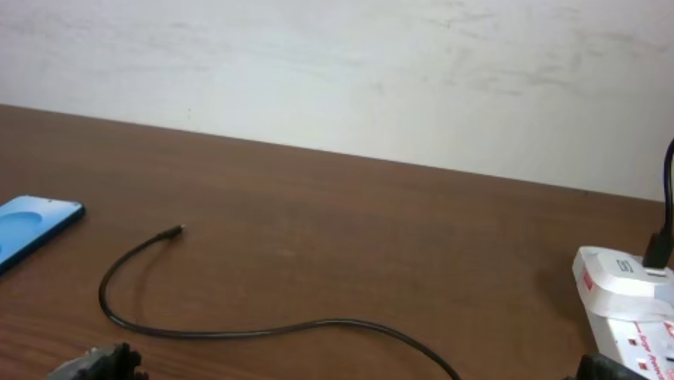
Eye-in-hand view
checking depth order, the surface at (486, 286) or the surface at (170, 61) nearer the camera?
surface at (486, 286)
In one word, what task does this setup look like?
Charging
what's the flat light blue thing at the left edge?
a phone, or a phone case
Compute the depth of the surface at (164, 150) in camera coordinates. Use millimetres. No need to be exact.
620
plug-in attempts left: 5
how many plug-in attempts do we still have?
There are 5 plug-in attempts left.
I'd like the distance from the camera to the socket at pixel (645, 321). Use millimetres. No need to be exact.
323
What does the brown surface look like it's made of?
It looks like wood or a wood-effect laminate.
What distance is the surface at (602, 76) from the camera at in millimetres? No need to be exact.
525
